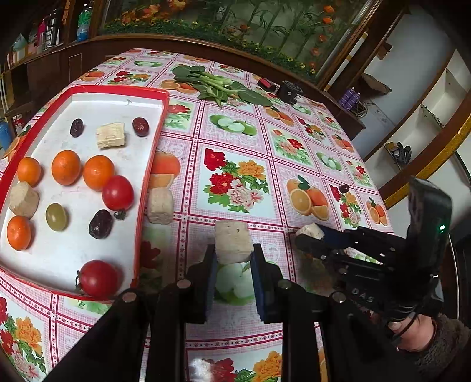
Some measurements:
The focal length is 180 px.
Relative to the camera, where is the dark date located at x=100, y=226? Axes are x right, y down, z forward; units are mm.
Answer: -113, 20, 123
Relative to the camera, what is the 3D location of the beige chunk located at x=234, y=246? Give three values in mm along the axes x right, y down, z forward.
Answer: 1, 27, 109
